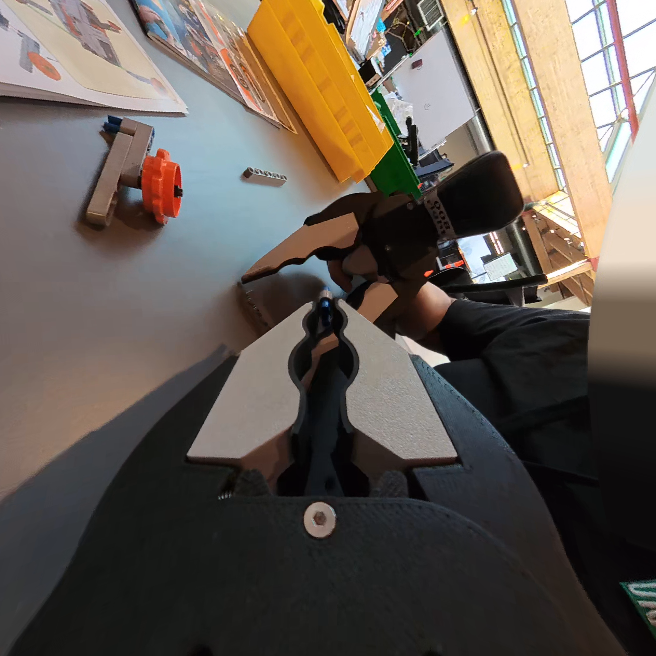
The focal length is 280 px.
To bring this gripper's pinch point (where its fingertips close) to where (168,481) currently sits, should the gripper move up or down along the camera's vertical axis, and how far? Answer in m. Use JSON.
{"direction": "down", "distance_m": 0.048}

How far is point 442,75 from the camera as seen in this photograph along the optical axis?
298.1 cm

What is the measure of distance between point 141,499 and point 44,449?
0.076m

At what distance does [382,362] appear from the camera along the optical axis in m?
0.092

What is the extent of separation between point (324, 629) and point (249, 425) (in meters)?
0.042

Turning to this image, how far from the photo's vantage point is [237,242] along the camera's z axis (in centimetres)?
22.6

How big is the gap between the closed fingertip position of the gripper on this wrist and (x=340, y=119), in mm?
464

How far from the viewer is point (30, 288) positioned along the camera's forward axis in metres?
0.112

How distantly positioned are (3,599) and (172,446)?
7.8cm

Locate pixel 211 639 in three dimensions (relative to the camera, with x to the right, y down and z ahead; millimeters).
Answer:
(-16, 43, 38)

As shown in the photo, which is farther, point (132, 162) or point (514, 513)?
point (132, 162)

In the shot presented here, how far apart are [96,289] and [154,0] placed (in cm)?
31.3

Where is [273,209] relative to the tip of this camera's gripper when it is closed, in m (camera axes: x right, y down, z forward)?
(-0.057, -0.112, 0.141)

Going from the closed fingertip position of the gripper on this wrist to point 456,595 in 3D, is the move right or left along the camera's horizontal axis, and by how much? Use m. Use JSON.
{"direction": "right", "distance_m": 0.020}

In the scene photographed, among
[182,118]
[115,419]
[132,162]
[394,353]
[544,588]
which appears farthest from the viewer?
[182,118]

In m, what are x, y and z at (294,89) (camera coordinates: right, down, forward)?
(-0.056, -0.401, 0.462)

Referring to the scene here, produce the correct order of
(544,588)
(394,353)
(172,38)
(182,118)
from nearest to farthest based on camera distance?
(544,588), (394,353), (182,118), (172,38)

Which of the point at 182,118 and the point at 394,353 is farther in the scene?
the point at 182,118

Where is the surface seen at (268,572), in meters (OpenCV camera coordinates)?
(-0.009, 0.039, 0.044)

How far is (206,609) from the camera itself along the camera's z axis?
4.1cm

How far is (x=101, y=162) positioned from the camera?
0.157 meters

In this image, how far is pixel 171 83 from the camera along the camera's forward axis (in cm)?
23.7

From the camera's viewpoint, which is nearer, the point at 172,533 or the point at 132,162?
the point at 172,533

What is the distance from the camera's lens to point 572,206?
16.342ft

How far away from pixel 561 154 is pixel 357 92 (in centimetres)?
641.4

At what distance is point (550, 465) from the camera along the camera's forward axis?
227 millimetres

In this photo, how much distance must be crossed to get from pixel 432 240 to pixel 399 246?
36 mm
